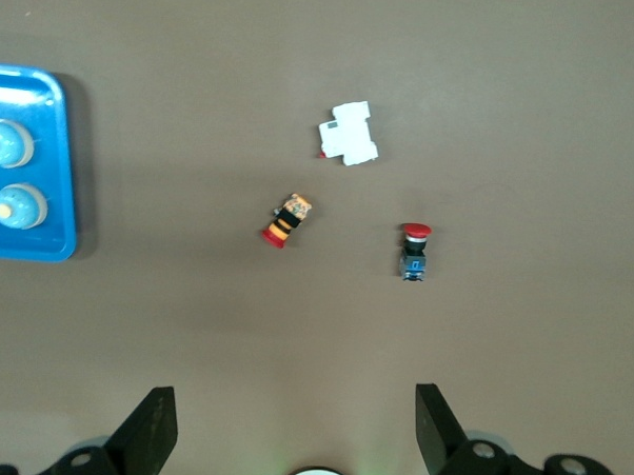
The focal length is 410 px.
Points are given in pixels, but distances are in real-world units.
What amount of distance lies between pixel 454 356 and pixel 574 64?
45.2 cm

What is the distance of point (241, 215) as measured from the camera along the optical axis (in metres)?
0.60

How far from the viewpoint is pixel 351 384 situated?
0.67 metres

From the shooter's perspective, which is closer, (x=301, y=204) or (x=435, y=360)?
(x=301, y=204)

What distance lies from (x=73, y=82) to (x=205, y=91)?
0.18 m

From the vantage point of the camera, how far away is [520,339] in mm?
638

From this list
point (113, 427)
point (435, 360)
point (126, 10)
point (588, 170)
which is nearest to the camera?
point (126, 10)

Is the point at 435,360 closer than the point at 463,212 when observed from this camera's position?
No

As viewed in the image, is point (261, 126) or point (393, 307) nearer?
point (261, 126)

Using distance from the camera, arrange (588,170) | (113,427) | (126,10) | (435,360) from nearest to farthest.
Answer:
(126,10) < (588,170) < (435,360) < (113,427)

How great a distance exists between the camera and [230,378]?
672 millimetres

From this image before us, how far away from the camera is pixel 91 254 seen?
24.45 inches

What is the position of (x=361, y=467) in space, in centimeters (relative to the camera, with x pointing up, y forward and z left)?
(-40.8, 71.3, -8.0)

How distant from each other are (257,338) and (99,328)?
25.5 cm

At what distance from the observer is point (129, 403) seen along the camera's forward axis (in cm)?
69.1

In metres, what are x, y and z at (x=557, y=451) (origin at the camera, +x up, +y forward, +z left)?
(-0.373, 0.692, -0.420)

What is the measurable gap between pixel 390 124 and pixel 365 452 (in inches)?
21.69

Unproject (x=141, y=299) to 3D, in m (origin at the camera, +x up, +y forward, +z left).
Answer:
(-0.097, 0.638, 0.274)

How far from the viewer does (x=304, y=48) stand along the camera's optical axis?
53.6 cm

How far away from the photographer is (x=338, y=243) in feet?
1.98

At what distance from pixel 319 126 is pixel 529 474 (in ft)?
1.67

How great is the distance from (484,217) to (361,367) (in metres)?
0.30

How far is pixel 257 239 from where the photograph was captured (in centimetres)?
60.7
